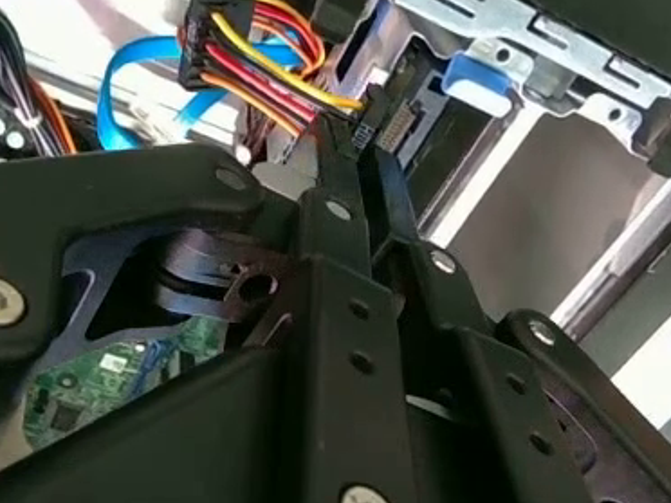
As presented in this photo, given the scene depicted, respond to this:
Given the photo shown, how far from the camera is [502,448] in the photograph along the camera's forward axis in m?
0.086

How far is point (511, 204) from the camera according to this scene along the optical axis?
28.8 cm

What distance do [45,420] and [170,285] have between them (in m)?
0.355

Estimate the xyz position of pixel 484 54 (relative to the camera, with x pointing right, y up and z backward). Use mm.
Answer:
(35, 47, -169)

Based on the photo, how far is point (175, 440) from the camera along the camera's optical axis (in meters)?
0.073

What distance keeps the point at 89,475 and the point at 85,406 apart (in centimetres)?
38.3

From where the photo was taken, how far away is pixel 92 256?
0.091 meters

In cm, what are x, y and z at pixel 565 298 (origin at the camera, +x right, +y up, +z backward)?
(6.5, -1.3, -20.7)

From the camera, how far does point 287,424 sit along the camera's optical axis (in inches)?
3.09

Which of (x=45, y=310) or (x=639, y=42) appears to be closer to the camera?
(x=45, y=310)

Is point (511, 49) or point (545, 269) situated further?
point (545, 269)

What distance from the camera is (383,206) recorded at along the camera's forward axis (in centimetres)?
14.7

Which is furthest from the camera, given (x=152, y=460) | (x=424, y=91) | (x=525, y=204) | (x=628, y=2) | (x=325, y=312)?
(x=525, y=204)

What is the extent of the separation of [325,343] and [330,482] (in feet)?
0.069

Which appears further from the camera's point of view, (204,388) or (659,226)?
(659,226)

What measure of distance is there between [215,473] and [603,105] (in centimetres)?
14.7

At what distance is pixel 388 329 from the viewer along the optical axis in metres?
0.097

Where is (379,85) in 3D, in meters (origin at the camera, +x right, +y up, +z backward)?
(0.011, 0.043, -0.183)

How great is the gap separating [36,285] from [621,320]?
0.561ft

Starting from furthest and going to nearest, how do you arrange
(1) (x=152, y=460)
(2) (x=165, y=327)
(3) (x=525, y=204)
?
1. (3) (x=525, y=204)
2. (2) (x=165, y=327)
3. (1) (x=152, y=460)

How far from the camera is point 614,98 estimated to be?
0.180m

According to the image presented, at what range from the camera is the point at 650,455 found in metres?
0.106
